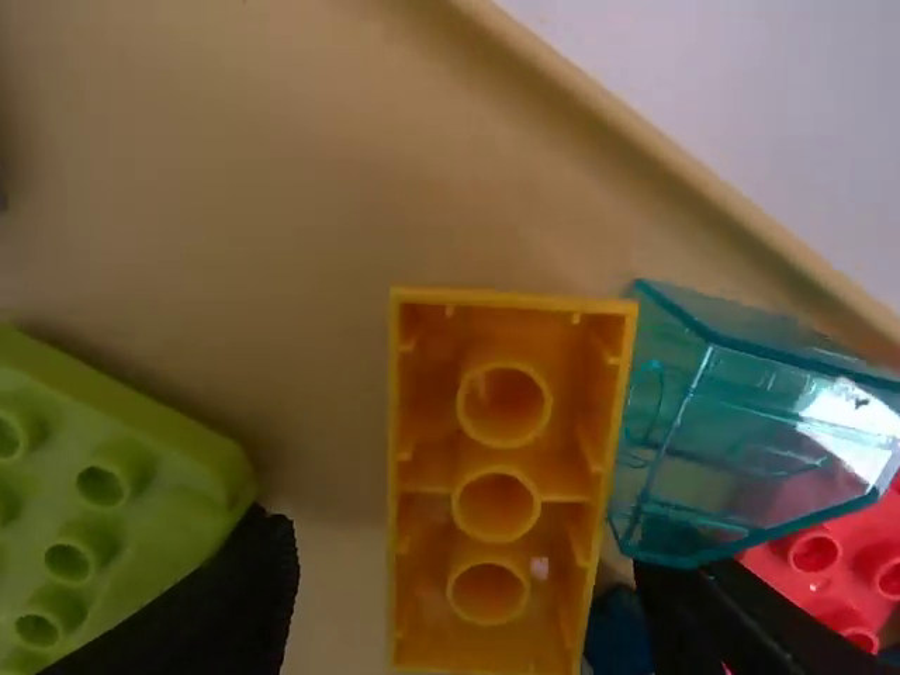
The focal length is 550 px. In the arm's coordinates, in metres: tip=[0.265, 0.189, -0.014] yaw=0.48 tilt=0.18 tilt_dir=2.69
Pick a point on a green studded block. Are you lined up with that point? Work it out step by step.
Green studded block: pixel (155, 436)
Where the gripper would land: (464, 542)
Gap right in the image ≈ -0.047 m
Gap up in the image ≈ 0.022 m
Image right, in the arm's axes = (cos(yaw), sin(yaw)) = (cos(0.48), sin(0.48)) = (0.887, 0.462)
Image up, in the arm's axes = (-sin(yaw), cos(yaw)) = (-0.462, 0.887)
Move = gap right * image right + gap up * image up = -0.047 * (0.887, 0.462) + 0.022 * (-0.462, 0.887) = (-0.052, -0.002) m
Target = tip + move = (0.265, 0.189) + (-0.052, -0.002) = (0.213, 0.187) m
Distance to move = sqrt((-0.052)^2 + (-0.002)^2) = 0.052 m
Lined up (within 0.02 m)? 0.052 >= 0.02, so no
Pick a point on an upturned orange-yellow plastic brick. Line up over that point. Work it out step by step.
Upturned orange-yellow plastic brick: pixel (497, 433)
Where the gripper would land: (464, 542)
Gap right in the image ≈ 0.006 m
Gap up in the image ≈ 0.027 m
Image right, in the arm's axes = (cos(yaw), sin(yaw)) = (cos(0.48), sin(0.48)) = (0.887, 0.462)
Image up, in the arm's axes = (-sin(yaw), cos(yaw)) = (-0.462, 0.887)
Move = gap right * image right + gap up * image up = 0.006 * (0.887, 0.462) + 0.027 * (-0.462, 0.887) = (-0.007, 0.027) m
Target = tip + move = (0.265, 0.189) + (-0.007, 0.027) = (0.258, 0.216) m
Distance to move = sqrt((-0.007)^2 + 0.027^2) = 0.028 m
Lined up before moving (within 0.02 m)? 0.028 >= 0.02, so no
